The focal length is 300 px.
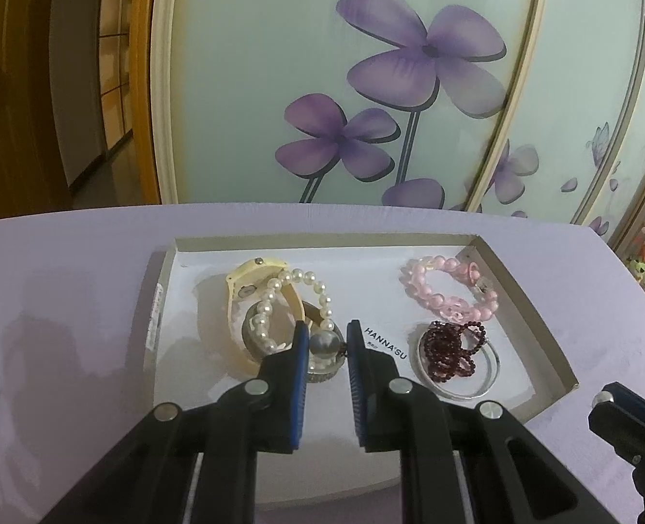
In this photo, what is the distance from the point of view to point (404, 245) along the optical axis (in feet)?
0.887

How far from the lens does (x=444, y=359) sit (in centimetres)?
19.3

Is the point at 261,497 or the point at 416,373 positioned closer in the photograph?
the point at 261,497

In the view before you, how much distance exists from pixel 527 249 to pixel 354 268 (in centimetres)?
26.9

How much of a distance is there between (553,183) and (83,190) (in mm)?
2756

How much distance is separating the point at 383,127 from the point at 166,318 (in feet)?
1.957

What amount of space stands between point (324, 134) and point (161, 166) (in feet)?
1.181

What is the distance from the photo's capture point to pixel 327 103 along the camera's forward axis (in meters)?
0.550

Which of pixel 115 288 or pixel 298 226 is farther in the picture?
pixel 298 226

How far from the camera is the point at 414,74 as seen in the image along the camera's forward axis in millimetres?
524

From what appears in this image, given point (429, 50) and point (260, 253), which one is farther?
point (429, 50)

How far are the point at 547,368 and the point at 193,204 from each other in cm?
38.2

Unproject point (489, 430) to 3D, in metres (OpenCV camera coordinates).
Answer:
(0.041, 0.042, 0.057)

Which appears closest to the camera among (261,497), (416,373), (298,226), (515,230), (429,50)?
(261,497)

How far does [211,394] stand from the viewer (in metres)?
0.158

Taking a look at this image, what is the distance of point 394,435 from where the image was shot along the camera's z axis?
0.065 metres

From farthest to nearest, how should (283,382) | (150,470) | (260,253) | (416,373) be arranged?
(260,253)
(416,373)
(283,382)
(150,470)

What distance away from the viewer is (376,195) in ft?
2.410

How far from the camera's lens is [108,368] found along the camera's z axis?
5.97 inches

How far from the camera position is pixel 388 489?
5.07 inches

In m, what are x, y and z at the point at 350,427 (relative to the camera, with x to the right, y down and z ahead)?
(0.016, 0.099, 0.157)

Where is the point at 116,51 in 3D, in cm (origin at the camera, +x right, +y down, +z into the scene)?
(-178.9, -179.4, 158.8)

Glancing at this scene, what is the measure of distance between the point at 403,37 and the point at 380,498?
692mm
